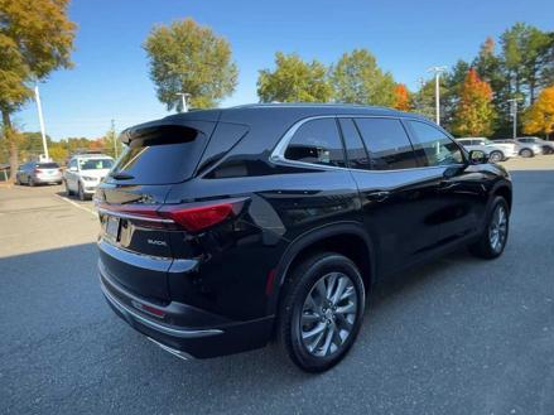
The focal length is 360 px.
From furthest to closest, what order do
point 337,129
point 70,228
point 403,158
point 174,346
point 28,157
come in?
point 28,157 > point 70,228 > point 403,158 > point 337,129 > point 174,346

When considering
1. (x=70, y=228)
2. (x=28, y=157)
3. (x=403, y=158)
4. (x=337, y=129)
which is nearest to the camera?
(x=337, y=129)

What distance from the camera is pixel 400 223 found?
3.10 meters

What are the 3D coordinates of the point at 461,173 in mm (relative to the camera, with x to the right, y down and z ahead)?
(1989, -367, 3982)

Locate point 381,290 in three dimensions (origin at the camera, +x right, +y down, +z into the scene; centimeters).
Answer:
(111, 88, 386)

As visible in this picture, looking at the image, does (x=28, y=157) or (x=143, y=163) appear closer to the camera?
(x=143, y=163)

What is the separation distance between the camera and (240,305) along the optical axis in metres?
2.08

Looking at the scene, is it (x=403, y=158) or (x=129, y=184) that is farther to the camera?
(x=403, y=158)

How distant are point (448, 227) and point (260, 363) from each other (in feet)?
7.76

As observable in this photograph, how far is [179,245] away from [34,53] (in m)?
29.4

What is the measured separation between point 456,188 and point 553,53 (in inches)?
2400

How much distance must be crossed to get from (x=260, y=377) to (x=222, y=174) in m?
1.48

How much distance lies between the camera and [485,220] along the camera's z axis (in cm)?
442

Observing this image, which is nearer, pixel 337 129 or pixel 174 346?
pixel 174 346

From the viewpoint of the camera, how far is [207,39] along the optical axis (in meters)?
49.1

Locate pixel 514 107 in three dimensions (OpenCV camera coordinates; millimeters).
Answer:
(27980, -11759, 43763)

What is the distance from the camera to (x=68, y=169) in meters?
14.1

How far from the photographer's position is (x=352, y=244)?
110 inches

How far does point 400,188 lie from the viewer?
3076mm

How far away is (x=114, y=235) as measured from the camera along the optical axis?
2452 millimetres

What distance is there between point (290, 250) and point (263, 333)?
0.53 meters

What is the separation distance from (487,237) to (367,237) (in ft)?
8.59

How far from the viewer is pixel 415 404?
2229mm
